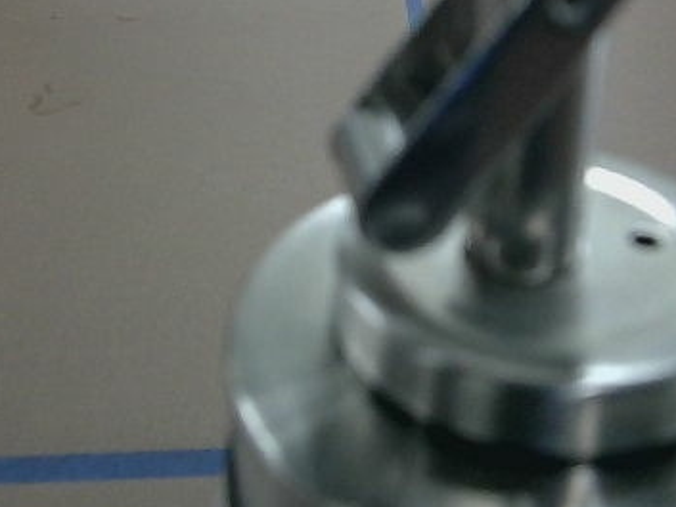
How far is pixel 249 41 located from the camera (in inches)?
19.79

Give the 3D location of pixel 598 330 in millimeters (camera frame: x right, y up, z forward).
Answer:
(39, -12, 132)

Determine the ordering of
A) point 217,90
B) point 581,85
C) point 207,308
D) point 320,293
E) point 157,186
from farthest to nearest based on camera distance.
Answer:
point 217,90 > point 157,186 > point 207,308 > point 320,293 > point 581,85

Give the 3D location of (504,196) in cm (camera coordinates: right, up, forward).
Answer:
(2.5, 0.9, 13.3)

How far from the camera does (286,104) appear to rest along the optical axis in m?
0.446

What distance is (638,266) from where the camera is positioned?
0.143 metres

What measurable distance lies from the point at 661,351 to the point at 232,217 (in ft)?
0.864

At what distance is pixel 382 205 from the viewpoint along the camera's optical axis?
0.129 metres

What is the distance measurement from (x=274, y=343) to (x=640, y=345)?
60mm

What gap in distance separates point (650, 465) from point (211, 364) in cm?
19.8

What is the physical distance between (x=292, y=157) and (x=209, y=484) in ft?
0.582

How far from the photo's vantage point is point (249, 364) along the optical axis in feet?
0.493

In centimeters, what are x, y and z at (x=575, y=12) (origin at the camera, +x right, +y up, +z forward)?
(3.1, 3.1, 11.2)

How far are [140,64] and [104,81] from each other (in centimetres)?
2.5

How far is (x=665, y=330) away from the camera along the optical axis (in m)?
0.131

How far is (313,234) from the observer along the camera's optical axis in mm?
175

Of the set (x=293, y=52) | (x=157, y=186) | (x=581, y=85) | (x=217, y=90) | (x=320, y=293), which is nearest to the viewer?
(x=581, y=85)

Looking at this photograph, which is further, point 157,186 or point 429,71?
point 157,186

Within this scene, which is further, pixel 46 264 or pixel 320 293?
pixel 46 264

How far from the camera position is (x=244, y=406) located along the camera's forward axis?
145 mm

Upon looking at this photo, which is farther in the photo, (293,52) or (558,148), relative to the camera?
(293,52)

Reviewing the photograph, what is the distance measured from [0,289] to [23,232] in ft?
0.114

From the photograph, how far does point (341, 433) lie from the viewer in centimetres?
13.9
